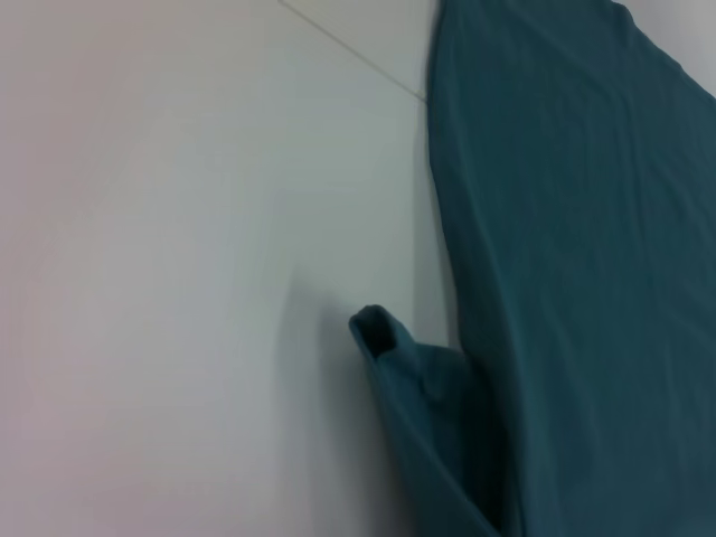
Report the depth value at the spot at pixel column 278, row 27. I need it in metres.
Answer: around 0.296 metres
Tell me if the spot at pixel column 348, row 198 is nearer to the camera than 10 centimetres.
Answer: no
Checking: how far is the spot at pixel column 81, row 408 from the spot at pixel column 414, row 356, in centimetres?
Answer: around 11.8 centimetres
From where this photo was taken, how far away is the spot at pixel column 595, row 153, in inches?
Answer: around 16.8 inches
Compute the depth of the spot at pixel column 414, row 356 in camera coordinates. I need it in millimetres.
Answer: around 250 millimetres
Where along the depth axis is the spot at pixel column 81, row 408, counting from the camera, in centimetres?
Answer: around 17.6 centimetres
